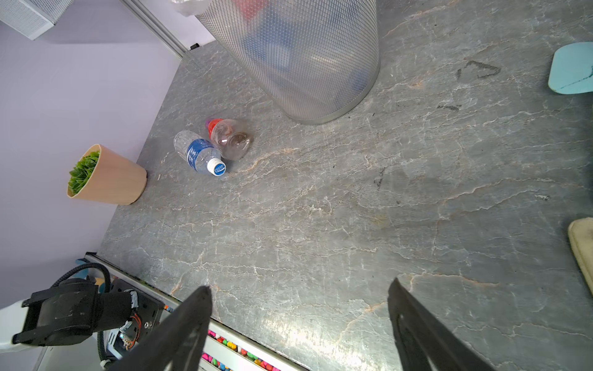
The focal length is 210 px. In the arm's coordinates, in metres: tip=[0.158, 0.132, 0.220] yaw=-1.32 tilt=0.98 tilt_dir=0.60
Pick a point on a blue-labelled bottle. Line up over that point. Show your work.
Blue-labelled bottle: at (198, 157)
Spot straight below the gripper: (371, 285)
Offset right in the picture ≈ -0.304 m
Offset up in the picture ≈ 0.223 m
Picture right, in the arm's axes = (cos(yaw), sin(yaw)) = (cos(-1.32), sin(-1.32)) = (0.248, -0.969)
Picture up, in the arm's axes = (-sin(yaw), cos(yaw)) = (0.969, 0.248)
Move = offset right × picture right + offset up × picture up = -0.304 × (0.248, -0.969) + 0.223 × (0.969, 0.248) = (0.141, 0.350) m
New position = tip + move = (0.158, 0.132) + (0.141, 0.350) = (0.299, 0.482) m
Distance to move = √(0.141² + 0.350²) = 0.377 m
Lined up already (within 0.02 m)? 0.377 ≥ 0.02, so no
